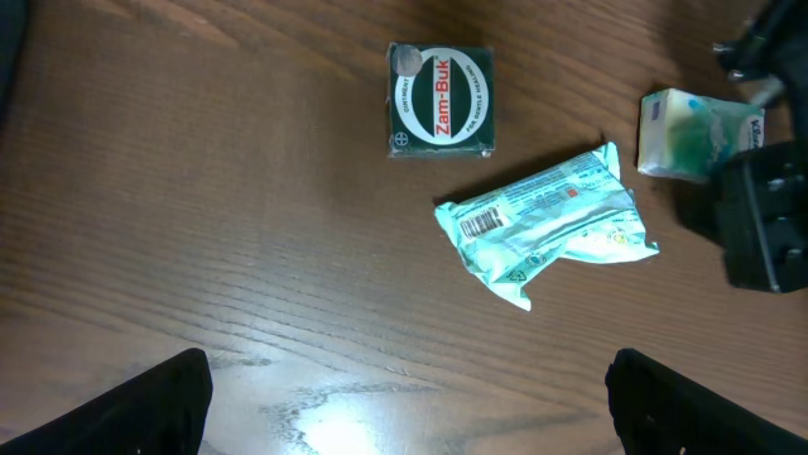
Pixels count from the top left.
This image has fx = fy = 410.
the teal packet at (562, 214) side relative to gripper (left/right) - right
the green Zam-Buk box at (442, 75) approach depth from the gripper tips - 7.2 inches
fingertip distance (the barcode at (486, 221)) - 6.3 inches
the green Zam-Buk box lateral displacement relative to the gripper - 0.8 inches to the right
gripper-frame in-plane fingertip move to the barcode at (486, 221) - 1.9 inches to the right; 1.2 inches down
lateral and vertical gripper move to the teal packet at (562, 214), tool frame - 3.6 inches to the right; 1.0 inches down
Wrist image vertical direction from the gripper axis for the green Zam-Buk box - up
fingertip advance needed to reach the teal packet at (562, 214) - 5.9 inches
